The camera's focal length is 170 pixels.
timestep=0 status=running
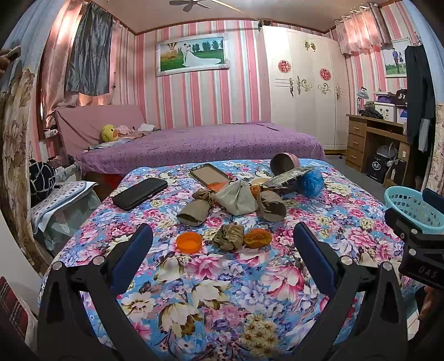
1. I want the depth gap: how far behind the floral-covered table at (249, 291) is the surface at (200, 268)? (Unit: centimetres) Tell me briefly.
Around 3.6 cm, I think.
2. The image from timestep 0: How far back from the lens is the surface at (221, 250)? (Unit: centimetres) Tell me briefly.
24.2 cm.
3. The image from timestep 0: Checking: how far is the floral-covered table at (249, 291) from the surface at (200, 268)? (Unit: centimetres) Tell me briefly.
Roughly 7.3 cm in a straight line.
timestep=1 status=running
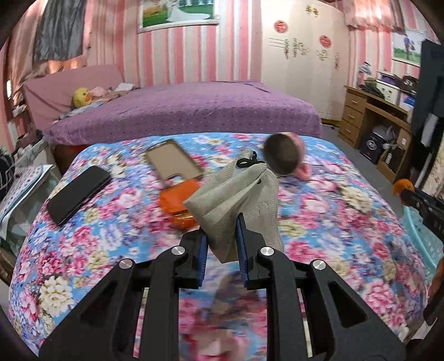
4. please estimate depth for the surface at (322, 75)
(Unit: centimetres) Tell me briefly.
Roughly 192.5 cm.
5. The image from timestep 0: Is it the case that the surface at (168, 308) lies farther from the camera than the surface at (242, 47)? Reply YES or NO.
NO
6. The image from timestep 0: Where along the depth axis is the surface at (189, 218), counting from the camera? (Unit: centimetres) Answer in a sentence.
I'd estimate 30.3 cm.
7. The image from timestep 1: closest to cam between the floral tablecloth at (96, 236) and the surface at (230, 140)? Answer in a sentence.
The floral tablecloth at (96, 236) is closer.
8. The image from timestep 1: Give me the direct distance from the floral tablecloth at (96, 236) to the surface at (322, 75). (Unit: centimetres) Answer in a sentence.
That's roughly 293.2 cm.
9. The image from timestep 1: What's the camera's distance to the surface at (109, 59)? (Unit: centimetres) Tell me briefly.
187.6 cm from the camera.
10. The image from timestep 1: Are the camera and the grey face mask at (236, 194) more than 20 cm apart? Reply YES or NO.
NO
